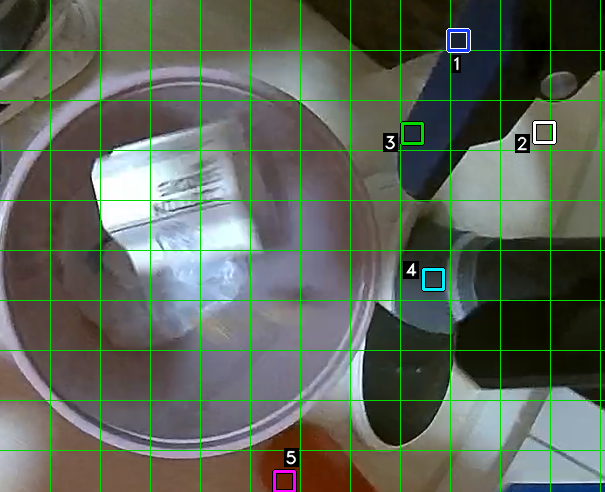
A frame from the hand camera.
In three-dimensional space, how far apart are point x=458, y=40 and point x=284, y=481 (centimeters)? 45.7
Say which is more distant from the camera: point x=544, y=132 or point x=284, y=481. point x=544, y=132
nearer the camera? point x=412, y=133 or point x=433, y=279 point x=412, y=133
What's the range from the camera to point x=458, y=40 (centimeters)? 9.2
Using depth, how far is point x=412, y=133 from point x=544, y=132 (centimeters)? 63.4
